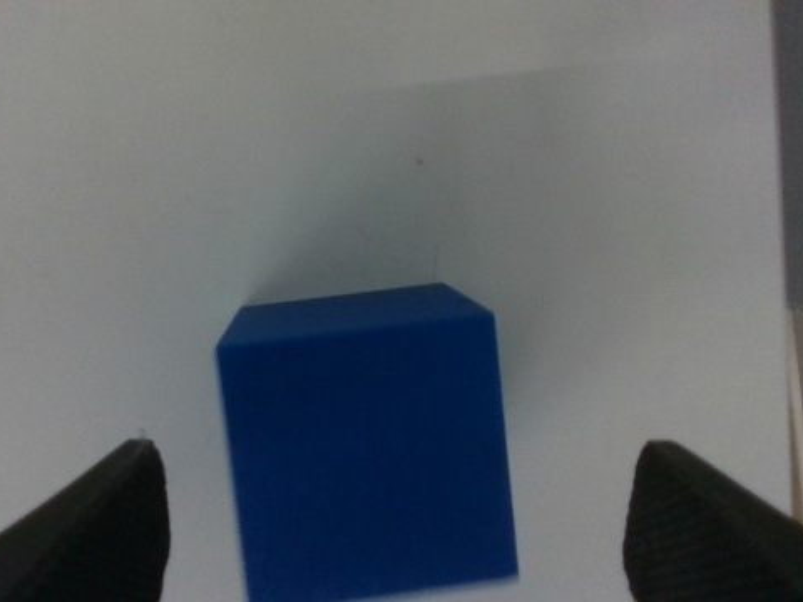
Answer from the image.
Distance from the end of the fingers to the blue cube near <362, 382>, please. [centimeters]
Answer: 2.0 centimeters.
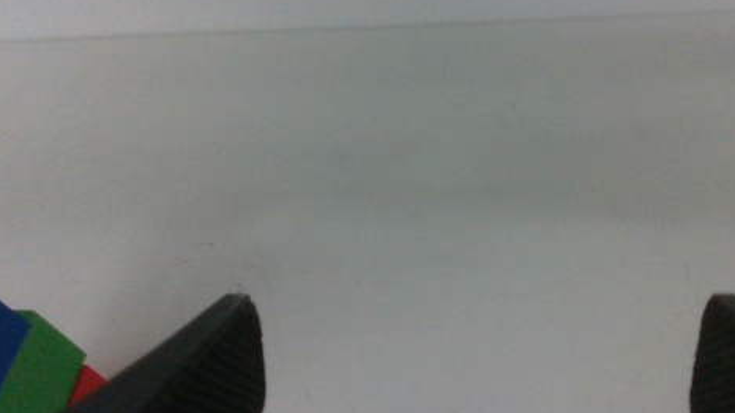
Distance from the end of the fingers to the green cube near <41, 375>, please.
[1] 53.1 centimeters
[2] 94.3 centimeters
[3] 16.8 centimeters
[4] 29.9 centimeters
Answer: [4] 29.9 centimeters
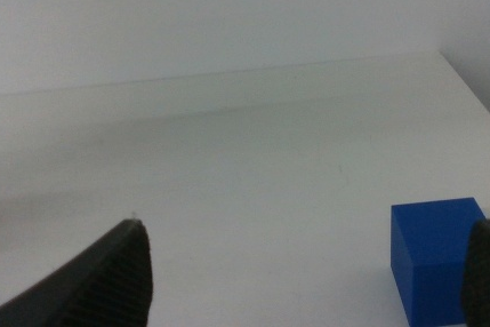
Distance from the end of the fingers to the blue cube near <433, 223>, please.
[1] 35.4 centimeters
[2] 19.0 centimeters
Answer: [2] 19.0 centimeters
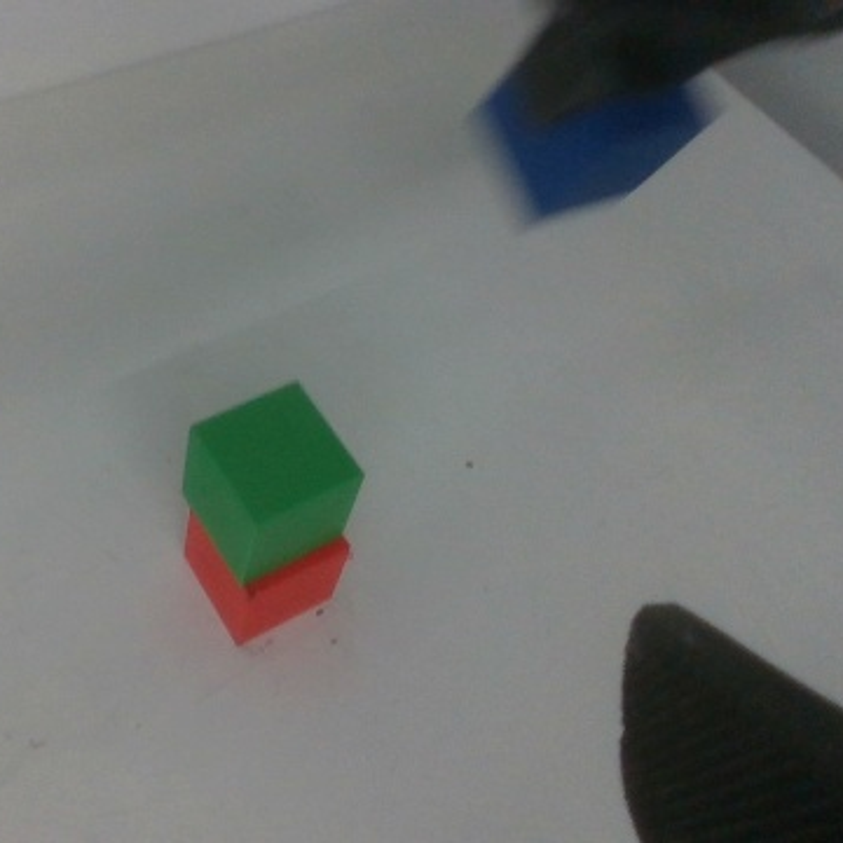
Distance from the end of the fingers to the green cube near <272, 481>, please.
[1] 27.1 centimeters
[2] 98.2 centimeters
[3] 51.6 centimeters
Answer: [1] 27.1 centimeters
